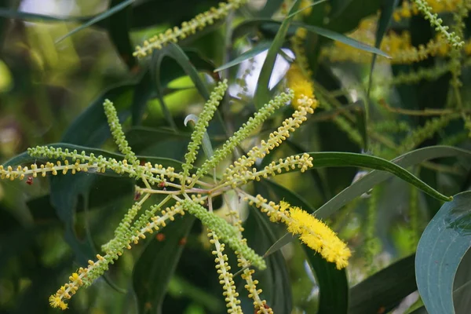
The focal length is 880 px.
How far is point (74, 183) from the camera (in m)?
0.396
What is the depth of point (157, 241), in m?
0.386
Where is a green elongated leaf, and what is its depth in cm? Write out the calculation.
Pixel: (371, 164)
Opposite edges: (308, 153), (451, 197)
Apparent size = sqrt((451 - 308)^2 + (197 - 153)^2) = 150 px
Real size ≈ 5.5 cm
Depth = focal length * real size / apparent size = 880 * 5.5 / 150 = 32.3 cm
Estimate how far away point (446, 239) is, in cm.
32.2
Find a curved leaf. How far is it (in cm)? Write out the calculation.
Pixel: (375, 180)
Opposite edges: (265, 253), (463, 149)
Apparent size = sqrt((463 - 265)^2 + (253 - 149)^2) = 224 px
Real size ≈ 8.5 cm
Depth = focal length * real size / apparent size = 880 * 8.5 / 224 = 33.4 cm
